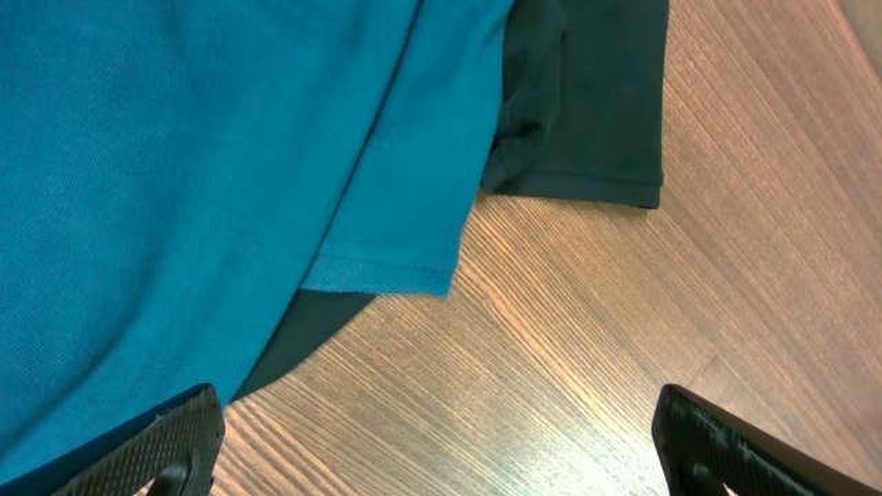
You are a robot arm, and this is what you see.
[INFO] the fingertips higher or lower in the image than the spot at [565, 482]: higher
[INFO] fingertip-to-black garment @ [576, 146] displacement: 81 millimetres right, 10 millimetres up, 196 millimetres forward
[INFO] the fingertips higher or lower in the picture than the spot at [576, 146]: lower
